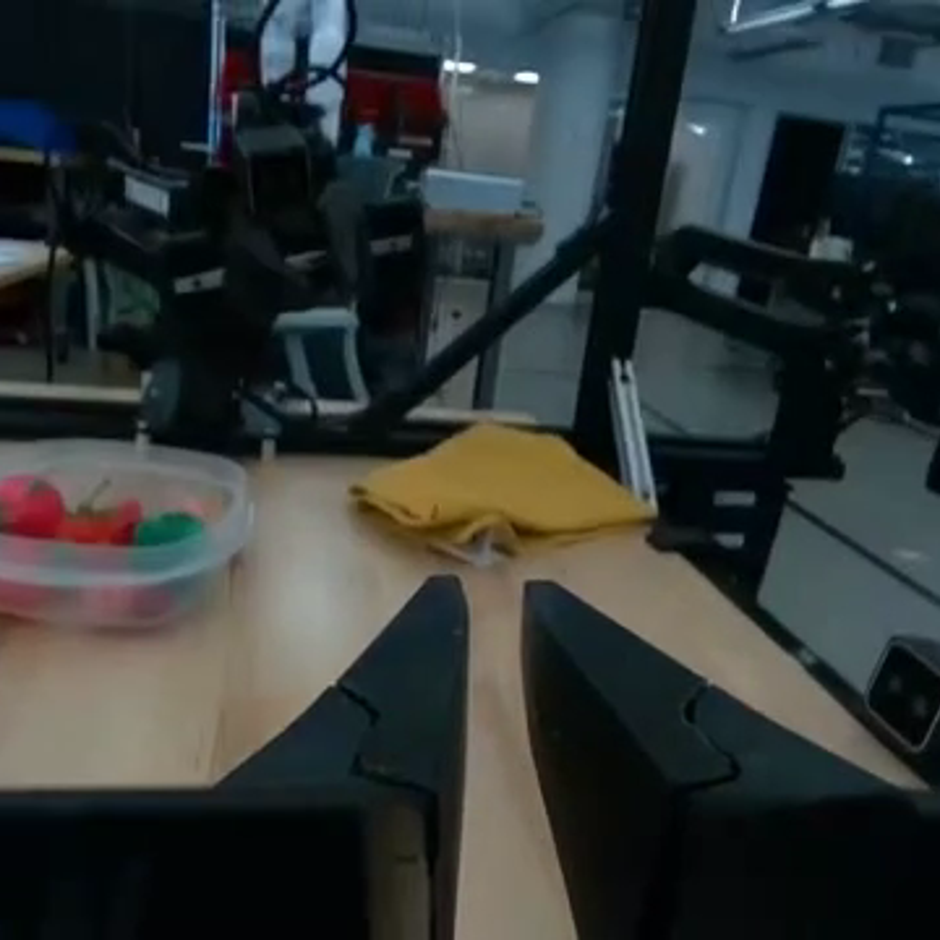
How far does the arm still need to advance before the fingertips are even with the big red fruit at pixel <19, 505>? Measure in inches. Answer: The big red fruit at pixel <19, 505>: 13.5 in.
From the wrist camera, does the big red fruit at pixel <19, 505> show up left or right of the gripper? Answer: Should be left.
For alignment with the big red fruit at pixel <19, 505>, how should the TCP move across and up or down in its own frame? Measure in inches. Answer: It's 9.2 in left and 4.8 in down in the gripper's frame.
